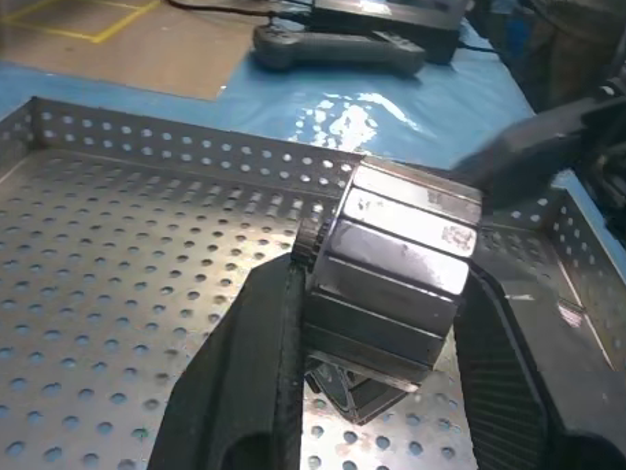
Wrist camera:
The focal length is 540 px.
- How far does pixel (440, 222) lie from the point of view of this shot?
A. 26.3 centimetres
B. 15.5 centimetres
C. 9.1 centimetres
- C
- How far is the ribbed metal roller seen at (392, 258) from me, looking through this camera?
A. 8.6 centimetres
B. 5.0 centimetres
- A
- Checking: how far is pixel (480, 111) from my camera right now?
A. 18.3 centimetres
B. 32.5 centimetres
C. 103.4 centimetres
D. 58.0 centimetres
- D
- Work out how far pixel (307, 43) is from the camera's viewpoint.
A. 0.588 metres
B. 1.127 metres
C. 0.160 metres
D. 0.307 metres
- A
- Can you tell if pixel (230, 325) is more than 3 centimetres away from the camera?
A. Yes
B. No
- A
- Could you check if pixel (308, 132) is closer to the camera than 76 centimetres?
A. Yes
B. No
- A
